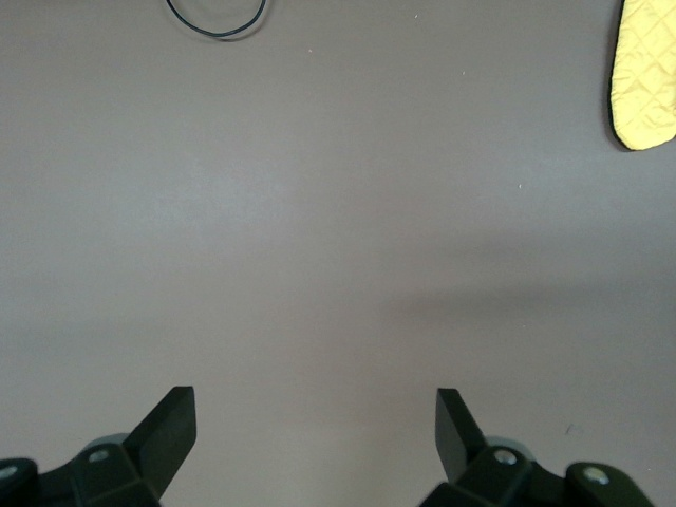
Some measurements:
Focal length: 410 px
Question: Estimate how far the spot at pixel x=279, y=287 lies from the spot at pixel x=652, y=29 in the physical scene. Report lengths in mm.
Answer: about 627 mm

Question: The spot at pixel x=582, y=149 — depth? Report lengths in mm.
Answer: about 581 mm

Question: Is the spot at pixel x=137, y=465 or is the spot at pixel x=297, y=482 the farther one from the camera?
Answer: the spot at pixel x=297, y=482

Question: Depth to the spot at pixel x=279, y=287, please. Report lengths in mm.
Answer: about 608 mm

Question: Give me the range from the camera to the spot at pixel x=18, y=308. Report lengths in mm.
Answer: about 622 mm

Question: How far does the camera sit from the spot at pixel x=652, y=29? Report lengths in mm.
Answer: about 554 mm

